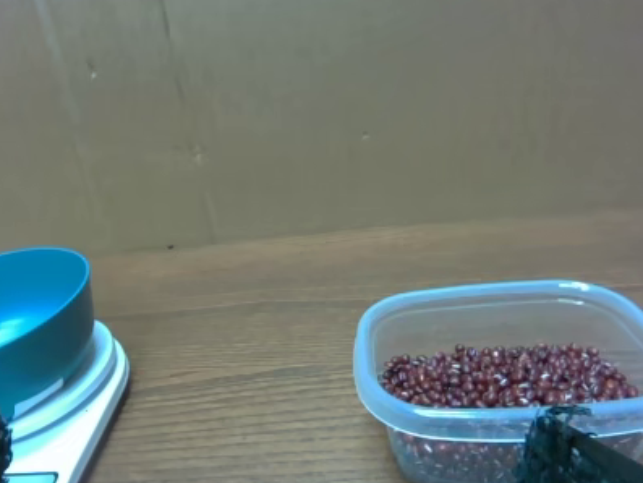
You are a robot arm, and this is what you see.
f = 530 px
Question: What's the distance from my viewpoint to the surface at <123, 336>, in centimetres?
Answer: Around 47.6 cm

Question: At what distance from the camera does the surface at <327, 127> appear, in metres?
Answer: Around 0.579 m

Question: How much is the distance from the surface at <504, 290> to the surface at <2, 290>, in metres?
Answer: Around 0.387 m

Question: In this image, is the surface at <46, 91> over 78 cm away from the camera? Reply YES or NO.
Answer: NO

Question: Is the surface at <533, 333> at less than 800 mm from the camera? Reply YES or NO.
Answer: YES

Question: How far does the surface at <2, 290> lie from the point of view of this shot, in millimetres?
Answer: Around 413 mm

